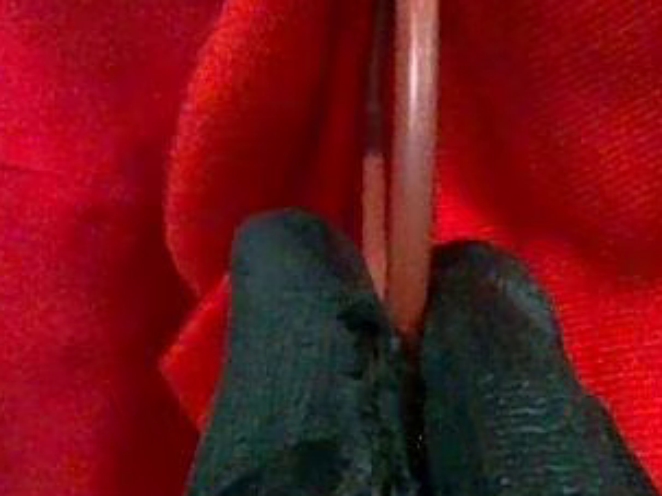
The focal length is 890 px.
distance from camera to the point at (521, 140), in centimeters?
11.5
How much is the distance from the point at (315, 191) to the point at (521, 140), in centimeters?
3.0
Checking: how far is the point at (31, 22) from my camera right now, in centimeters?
25.7
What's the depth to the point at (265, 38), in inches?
4.4
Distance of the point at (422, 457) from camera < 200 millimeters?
yep
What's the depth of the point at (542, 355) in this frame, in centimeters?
7.2
